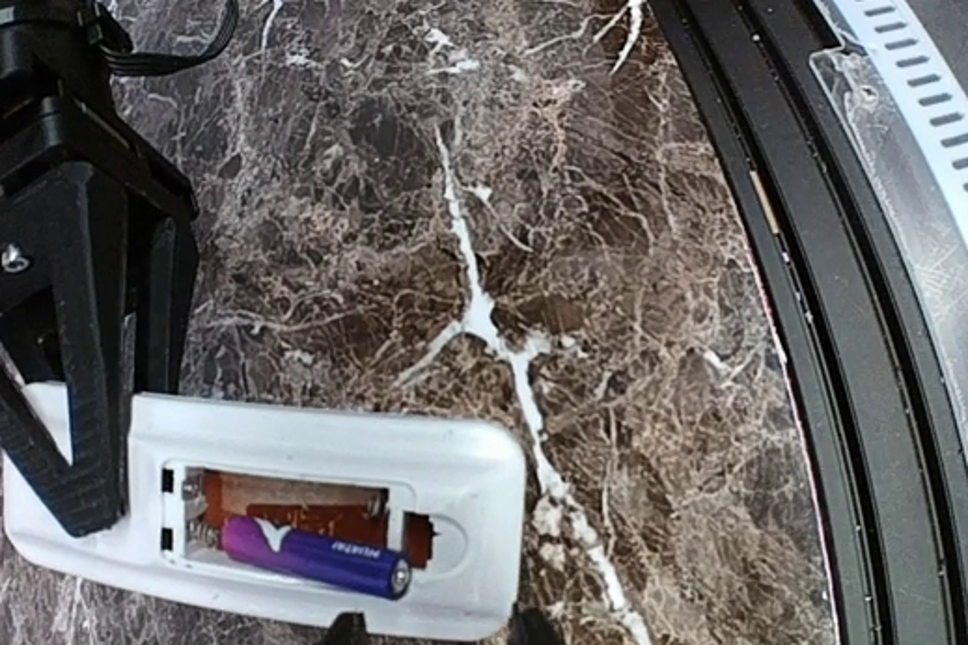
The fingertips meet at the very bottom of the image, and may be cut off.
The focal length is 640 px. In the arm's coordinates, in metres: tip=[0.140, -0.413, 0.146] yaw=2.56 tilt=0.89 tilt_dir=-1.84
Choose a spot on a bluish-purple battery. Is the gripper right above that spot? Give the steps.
Bluish-purple battery: at (250, 541)
Where the gripper would land: (493, 618)
Offset right in the picture ~ -0.047 m
Offset up in the picture ~ 0.016 m
Picture right, in the arm's axes = (cos(yaw), sin(yaw)) = (cos(2.56), sin(2.56)) = (-0.836, 0.549)
Picture up, in the arm's axes = (-sin(yaw), cos(yaw)) = (-0.549, -0.836)
Move = offset right * picture right + offset up * picture up = -0.047 * (-0.836, 0.549) + 0.016 * (-0.549, -0.836) = (0.031, -0.039) m
Goal = tip + move = (0.140, -0.413) + (0.031, -0.039) = (0.171, -0.452) m
Distance to move = sqrt(0.031**2 + (-0.039)**2) = 0.050 m
Lined up (within 0.02 m)? 0.050 >= 0.02, so no
